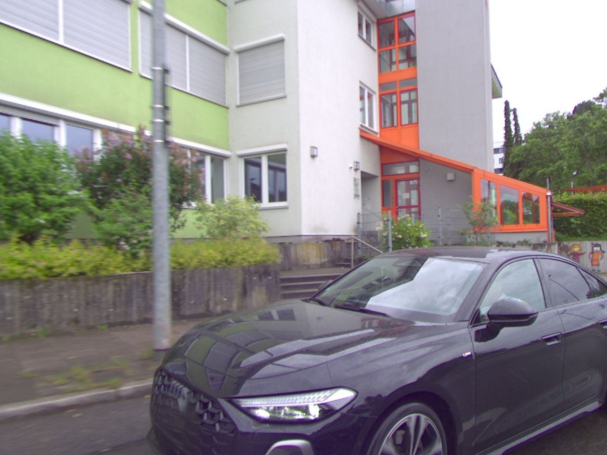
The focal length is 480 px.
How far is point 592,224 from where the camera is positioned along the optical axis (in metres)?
20.1

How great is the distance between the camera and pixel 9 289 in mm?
6476

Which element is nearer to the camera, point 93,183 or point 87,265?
point 87,265

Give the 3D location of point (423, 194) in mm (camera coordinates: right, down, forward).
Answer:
(4755, -1245, 18799)

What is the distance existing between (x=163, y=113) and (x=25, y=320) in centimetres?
353

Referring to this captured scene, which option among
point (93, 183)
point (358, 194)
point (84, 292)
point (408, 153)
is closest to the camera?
point (84, 292)

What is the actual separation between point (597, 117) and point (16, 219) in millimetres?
44639

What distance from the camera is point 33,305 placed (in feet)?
21.8

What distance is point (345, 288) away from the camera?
4229 mm

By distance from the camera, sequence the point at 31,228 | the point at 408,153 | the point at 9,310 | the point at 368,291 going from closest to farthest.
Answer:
the point at 368,291, the point at 9,310, the point at 31,228, the point at 408,153

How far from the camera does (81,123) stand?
11.0 metres

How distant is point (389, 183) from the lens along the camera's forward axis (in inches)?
849

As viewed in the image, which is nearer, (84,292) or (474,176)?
(84,292)

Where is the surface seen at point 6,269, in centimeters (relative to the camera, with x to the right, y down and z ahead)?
(-396, 54, 646)

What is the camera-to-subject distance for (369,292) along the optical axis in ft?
14.4

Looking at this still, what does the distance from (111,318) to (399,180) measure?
17133 millimetres

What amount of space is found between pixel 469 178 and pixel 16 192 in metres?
15.1

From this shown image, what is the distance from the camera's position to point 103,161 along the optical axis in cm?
921

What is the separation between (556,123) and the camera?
53.1 metres

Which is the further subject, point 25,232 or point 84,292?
point 25,232

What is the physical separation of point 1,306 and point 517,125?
58473mm

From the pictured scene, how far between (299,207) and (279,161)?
4.14 metres

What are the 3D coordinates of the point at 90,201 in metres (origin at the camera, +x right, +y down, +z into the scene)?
(-4.35, -0.51, 9.90)
